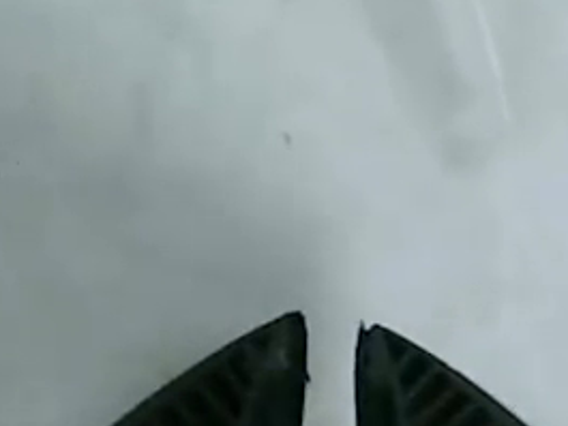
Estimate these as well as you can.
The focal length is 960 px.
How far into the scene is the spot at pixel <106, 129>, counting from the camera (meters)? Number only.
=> 0.133
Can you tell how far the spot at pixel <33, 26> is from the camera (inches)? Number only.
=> 5.2
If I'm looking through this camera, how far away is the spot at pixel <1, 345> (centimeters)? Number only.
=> 13.8
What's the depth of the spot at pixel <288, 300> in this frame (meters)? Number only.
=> 0.136
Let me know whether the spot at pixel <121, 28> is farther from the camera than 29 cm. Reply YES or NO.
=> NO
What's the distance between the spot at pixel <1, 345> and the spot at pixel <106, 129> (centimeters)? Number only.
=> 3.4
